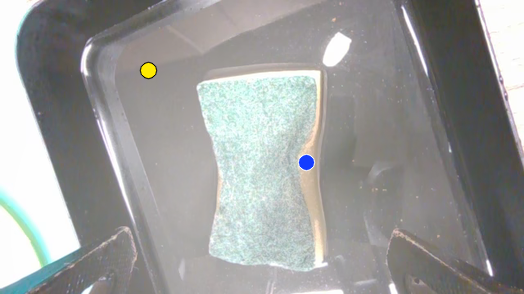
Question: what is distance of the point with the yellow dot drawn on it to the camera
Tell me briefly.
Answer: The camera is 6.1 inches from the point with the yellow dot drawn on it.

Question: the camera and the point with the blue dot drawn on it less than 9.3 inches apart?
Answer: yes

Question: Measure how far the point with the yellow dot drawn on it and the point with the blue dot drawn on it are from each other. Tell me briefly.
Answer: Around 4.2 inches.

